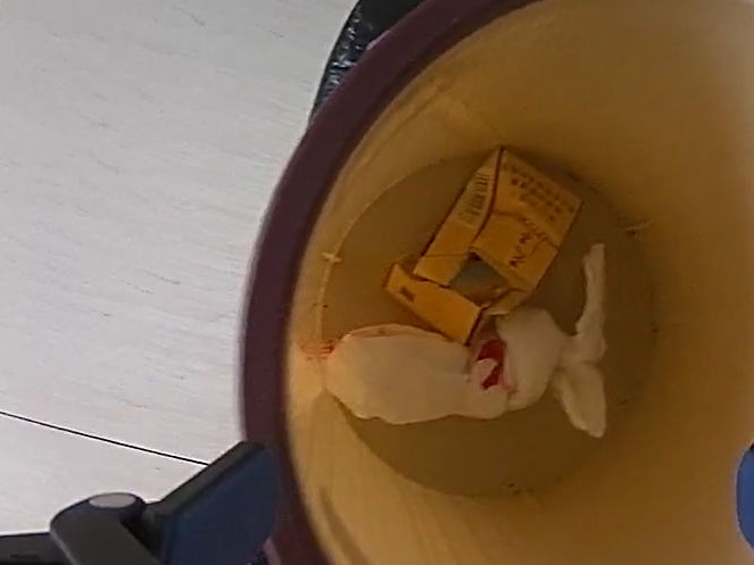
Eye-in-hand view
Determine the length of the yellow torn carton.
10.1 centimetres

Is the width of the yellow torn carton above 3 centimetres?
yes

